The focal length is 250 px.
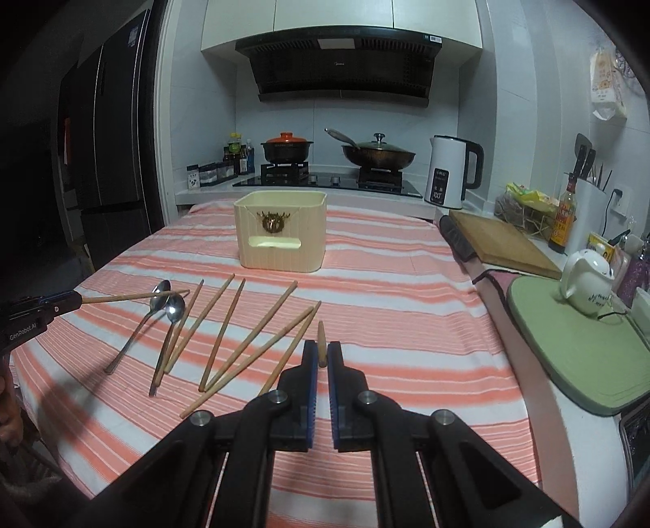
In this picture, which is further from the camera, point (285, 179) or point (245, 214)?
point (285, 179)

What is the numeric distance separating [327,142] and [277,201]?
935 millimetres

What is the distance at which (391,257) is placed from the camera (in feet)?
1.69

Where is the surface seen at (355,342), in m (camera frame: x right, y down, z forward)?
(0.045, 0.078, 0.311)

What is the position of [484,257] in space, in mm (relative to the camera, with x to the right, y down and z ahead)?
(295, -42, 379)

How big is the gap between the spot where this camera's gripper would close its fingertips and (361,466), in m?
0.14

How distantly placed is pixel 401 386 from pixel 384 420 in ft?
0.71

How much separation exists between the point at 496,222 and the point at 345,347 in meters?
0.60

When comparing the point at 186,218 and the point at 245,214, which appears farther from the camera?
the point at 186,218

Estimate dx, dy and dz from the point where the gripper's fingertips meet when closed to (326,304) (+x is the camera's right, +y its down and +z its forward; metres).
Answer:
(0.009, -0.001, 0.251)

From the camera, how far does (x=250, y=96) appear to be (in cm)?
112.9

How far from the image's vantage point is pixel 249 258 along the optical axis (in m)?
0.46

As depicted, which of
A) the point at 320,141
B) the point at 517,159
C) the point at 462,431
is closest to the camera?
the point at 462,431

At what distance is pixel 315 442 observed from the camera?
196mm

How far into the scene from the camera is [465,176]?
26.51 inches

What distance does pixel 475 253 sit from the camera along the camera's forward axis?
16.21 inches

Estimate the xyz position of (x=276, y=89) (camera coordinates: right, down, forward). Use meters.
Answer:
(-0.229, -1.008, 1.016)

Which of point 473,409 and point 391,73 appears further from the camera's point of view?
point 391,73

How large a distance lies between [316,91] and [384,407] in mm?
1394

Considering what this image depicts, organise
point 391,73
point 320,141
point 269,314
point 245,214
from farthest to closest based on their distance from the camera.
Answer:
point 320,141, point 391,73, point 245,214, point 269,314

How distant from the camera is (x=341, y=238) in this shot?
23.43 inches

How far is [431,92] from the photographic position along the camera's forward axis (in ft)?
3.11

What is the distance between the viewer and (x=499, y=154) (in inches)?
25.79

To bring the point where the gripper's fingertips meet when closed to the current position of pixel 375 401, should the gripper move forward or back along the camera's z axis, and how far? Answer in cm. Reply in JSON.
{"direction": "back", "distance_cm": 6.0}

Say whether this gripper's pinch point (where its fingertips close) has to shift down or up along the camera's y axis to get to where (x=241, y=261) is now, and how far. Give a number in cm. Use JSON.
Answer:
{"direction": "up", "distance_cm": 7.5}

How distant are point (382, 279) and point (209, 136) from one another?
3.811 feet
